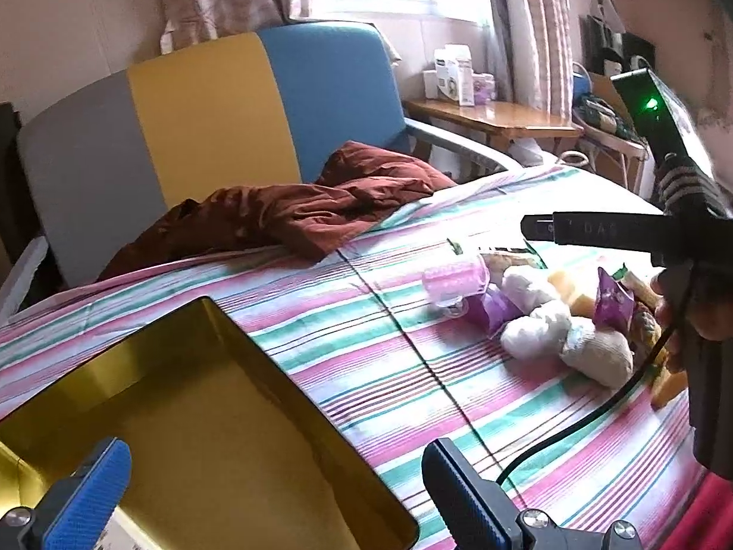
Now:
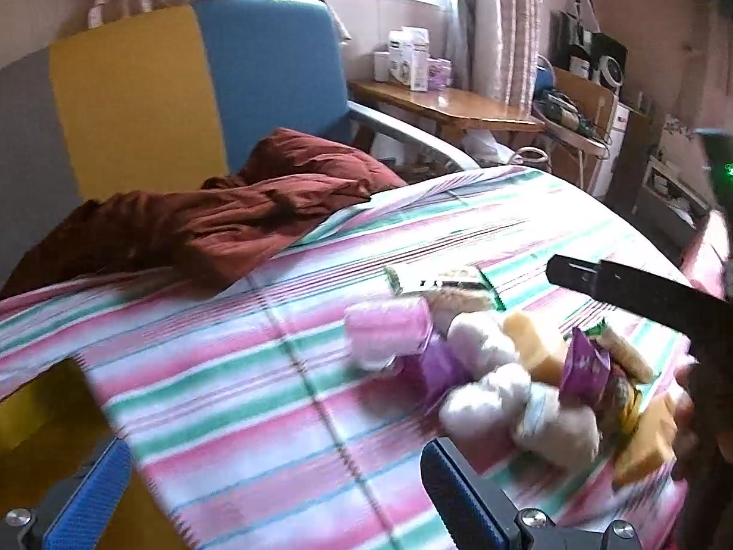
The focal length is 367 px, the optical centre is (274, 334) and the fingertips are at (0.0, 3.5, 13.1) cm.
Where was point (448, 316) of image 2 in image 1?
[501, 273]
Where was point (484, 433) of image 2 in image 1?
[536, 352]
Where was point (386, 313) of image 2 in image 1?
[452, 266]
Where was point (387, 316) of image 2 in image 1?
[453, 268]
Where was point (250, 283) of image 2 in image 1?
[342, 256]
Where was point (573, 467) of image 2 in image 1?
[614, 384]
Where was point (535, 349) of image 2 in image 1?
[571, 291]
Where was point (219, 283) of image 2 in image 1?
[316, 256]
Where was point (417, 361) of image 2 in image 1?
[479, 300]
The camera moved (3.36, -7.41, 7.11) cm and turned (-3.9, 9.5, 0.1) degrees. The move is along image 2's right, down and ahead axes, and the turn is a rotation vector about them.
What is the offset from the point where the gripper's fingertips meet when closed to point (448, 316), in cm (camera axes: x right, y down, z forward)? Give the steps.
Same point in image 1: (501, 273)
Lens distortion: too large to triangulate
Estimated depth ≈ 30.4 cm
Right of the camera ≈ 15.6 cm
Down from the camera ≈ -1.6 cm
From the fingertips = (right, down, depth) - fingertips = (15.6, -1.6, 30.4) - (0.0, 3.5, 13.1) = (15.6, -5.1, 17.3) cm
If I closed now, would that point be between the fingertips? no
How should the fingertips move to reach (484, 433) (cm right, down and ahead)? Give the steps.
Same point in image 1: (536, 352)
Lens distortion: too large to triangulate
Estimated depth ≈ 22.1 cm
Right of the camera ≈ 14.8 cm
Down from the camera ≈ 7.0 cm
From the fingertips = (right, down, depth) - fingertips = (14.8, 7.0, 22.1) - (0.0, 3.5, 13.1) = (14.8, 3.5, 9.0) cm
If I closed now, would that point be between the fingertips? no
